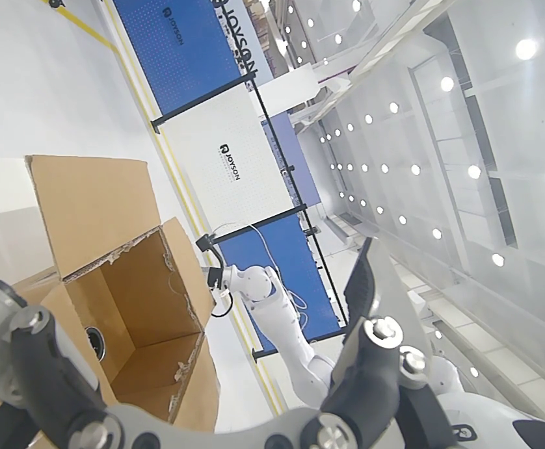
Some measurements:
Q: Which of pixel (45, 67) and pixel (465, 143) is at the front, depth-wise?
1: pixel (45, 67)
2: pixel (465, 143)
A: 1
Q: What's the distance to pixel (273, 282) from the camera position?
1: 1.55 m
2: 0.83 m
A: 2
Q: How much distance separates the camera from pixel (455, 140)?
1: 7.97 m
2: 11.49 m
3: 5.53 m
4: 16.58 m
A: 3
